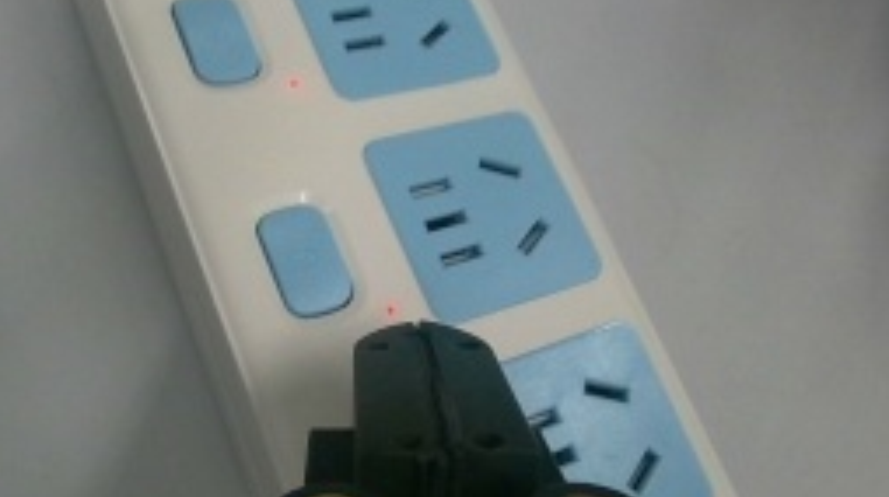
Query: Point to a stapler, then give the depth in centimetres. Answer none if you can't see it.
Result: none
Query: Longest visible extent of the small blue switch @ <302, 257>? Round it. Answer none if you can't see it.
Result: roughly 2 cm
